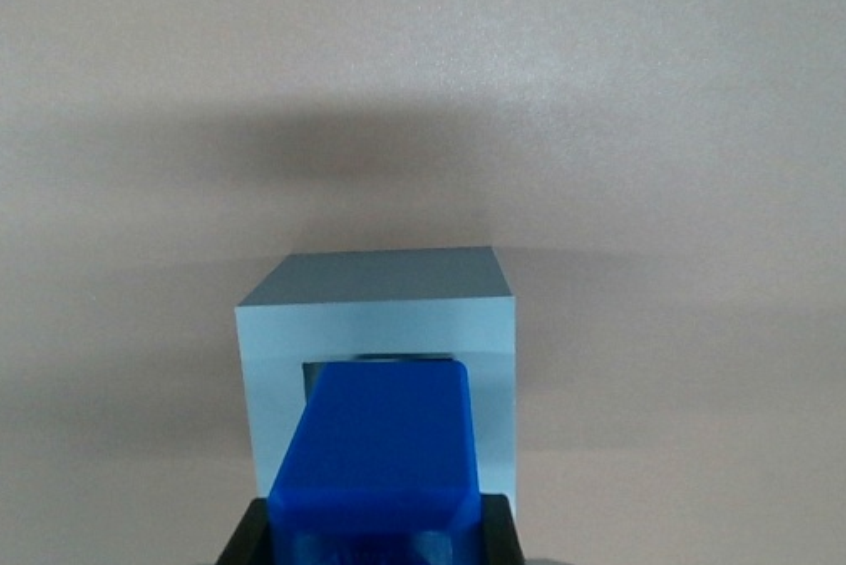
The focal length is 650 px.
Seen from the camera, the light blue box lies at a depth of 207 mm.
